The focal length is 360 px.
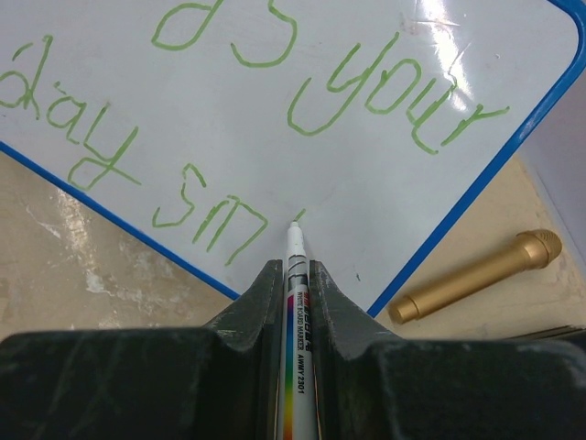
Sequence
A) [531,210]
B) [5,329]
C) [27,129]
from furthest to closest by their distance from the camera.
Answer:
1. [531,210]
2. [5,329]
3. [27,129]

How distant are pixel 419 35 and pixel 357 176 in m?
0.065

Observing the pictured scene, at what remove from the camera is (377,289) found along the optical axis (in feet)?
0.625

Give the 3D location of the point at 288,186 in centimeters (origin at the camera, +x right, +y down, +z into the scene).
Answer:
(-0.6, -2.0, 18.2)

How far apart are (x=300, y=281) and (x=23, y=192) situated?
0.362m

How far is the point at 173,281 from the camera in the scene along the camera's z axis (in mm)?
372

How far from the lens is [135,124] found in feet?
0.624

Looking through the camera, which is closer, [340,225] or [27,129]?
[340,225]

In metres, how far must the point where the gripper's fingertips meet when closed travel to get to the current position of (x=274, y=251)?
0.047

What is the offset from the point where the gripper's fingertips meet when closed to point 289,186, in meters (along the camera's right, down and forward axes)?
(-0.004, -0.038, 0.033)

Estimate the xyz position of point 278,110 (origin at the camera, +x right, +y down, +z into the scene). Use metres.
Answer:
(-0.010, -0.055, 0.172)

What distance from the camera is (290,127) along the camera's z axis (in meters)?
0.173

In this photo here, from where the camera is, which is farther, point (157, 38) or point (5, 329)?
point (5, 329)

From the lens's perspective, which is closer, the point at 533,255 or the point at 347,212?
the point at 347,212

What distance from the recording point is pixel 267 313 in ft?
0.293

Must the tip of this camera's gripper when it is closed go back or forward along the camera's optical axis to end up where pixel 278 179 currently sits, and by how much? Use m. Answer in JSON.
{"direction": "forward", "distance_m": 0.033}

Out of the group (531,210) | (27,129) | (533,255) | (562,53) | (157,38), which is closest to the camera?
(562,53)

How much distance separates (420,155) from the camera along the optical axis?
16.5 centimetres

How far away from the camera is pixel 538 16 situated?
0.141m

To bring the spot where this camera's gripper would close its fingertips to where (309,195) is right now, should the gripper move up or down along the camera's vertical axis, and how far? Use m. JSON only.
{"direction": "up", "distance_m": 0.033}

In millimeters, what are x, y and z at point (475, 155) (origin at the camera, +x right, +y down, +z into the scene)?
(79, -31, 160)

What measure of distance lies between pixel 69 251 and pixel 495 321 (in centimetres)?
48.9

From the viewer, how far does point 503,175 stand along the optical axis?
495 mm

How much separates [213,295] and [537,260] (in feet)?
1.246

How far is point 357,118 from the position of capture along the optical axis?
0.544 ft

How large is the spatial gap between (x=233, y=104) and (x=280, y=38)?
3.8 centimetres

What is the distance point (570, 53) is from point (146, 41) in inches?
7.40
